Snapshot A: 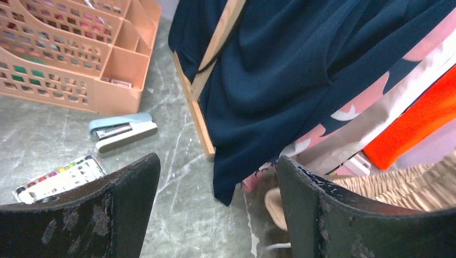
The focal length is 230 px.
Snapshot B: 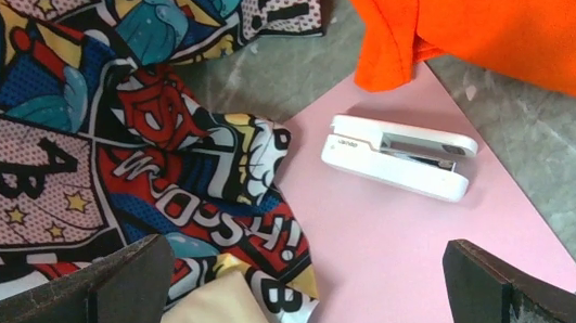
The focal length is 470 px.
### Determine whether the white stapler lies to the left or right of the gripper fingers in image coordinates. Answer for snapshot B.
right

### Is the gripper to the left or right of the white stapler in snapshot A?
right

